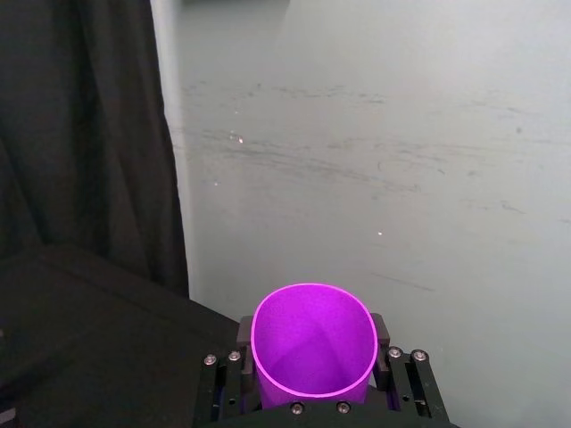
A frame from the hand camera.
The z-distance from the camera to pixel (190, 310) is 0.522 metres.
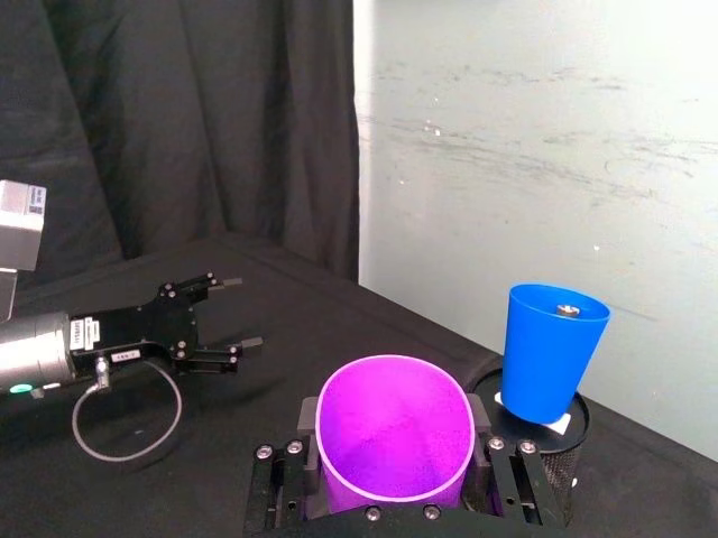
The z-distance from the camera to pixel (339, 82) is 0.869 metres.
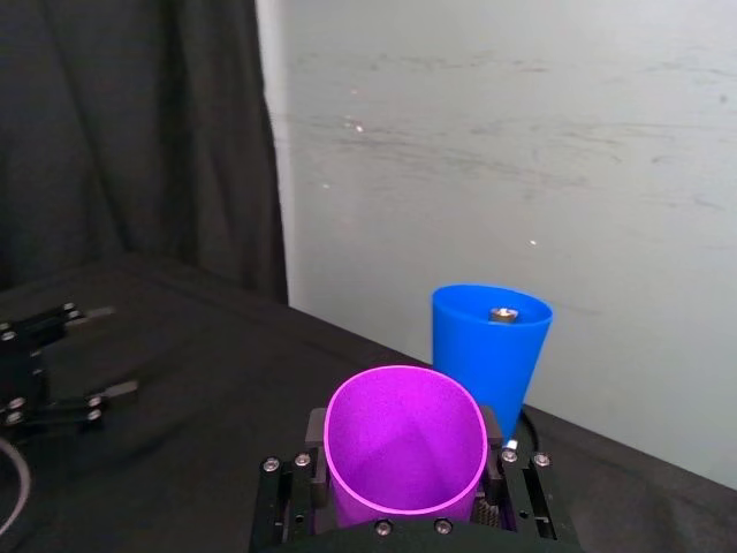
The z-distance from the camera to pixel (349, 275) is 0.940 metres.
